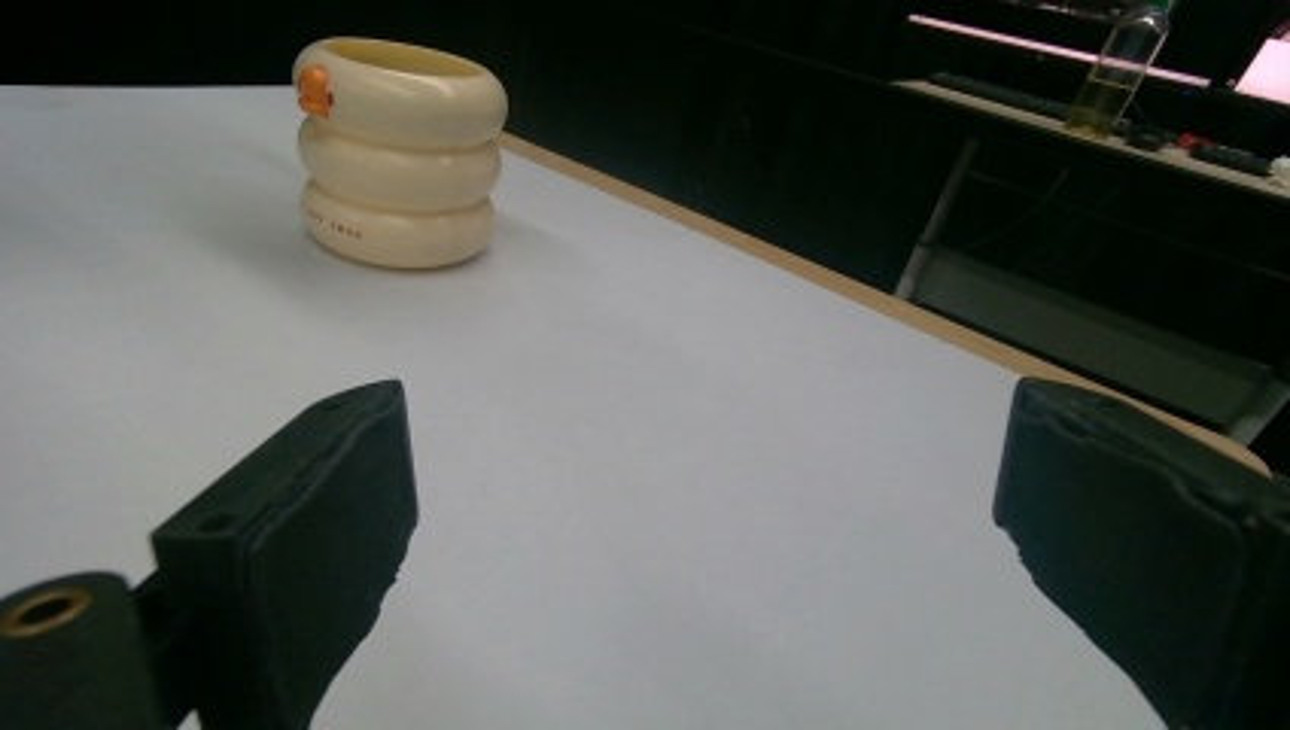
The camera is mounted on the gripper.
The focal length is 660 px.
Prompt: What's the distance to the cup @ (400, 101) from the camera position?
Response: Its depth is about 30.1 cm.

Prompt: Set the gripper width for the cup @ (400, 101): how wide is it?
Response: Somewhere near 9.6 cm.

